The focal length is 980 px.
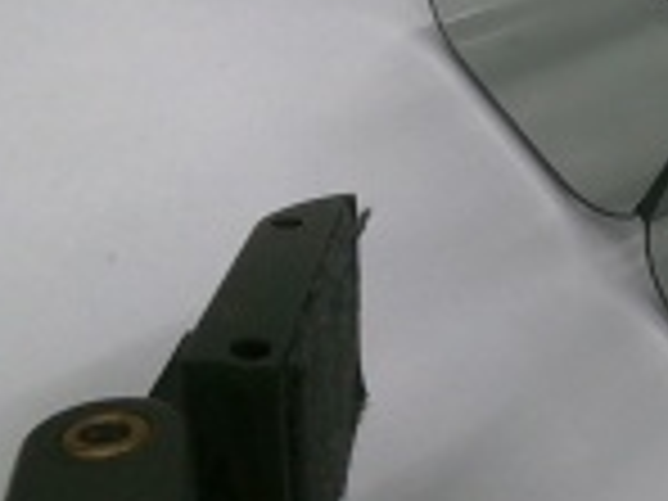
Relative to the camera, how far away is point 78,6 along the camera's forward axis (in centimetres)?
17.0

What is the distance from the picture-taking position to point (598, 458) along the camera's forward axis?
13.2 cm

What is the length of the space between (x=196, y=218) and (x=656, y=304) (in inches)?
2.80

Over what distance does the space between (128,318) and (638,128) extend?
2.96 inches

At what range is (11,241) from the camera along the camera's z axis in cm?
14.5

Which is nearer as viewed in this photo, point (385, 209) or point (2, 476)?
point (2, 476)

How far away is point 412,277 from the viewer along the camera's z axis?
0.146 metres

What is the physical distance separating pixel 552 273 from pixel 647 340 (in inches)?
0.70

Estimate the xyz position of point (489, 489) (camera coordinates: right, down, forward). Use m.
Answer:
(0.021, 0.032, 0.129)

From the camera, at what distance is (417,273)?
0.482 ft

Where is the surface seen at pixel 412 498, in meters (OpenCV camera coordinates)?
(0.011, 0.033, 0.127)

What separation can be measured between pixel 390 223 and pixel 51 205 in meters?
0.049

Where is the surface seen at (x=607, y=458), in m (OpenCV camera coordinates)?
(0.038, 0.029, 0.132)

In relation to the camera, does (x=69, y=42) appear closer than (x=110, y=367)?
No

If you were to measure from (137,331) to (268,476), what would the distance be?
64mm

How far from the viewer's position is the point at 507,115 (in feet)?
0.532

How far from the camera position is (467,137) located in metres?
0.162

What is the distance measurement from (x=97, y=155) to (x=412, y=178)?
0.156ft

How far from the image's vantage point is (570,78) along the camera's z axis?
0.470 feet

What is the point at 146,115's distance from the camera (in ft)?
0.521
